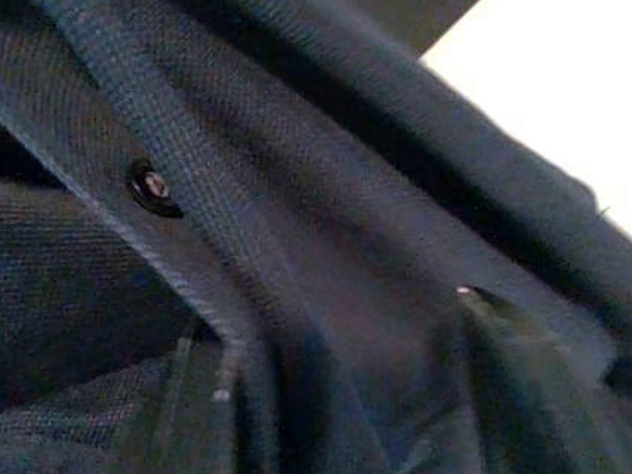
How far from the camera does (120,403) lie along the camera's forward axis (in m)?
0.095

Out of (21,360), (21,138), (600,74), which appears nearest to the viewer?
(21,138)

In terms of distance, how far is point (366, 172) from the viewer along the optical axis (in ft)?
0.360

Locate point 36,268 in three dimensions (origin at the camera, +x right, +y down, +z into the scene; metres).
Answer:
(-0.043, 0.005, 0.090)

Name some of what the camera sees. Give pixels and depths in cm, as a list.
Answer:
- small dark button (148, 187): 8.6 cm

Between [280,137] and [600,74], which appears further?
[600,74]

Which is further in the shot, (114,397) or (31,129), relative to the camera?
(114,397)

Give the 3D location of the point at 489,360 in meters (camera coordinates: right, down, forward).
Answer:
(0.027, 0.019, 0.091)

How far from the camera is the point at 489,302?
10.0cm

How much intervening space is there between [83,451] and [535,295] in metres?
0.083

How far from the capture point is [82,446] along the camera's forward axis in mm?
83

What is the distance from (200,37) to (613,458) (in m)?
0.081

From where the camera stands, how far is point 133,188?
86 mm

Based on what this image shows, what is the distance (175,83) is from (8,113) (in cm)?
2.8

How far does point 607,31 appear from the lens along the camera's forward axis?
880 millimetres

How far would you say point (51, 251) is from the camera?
82 millimetres

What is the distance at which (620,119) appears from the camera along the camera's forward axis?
0.851 meters

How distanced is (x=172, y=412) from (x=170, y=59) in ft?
0.167
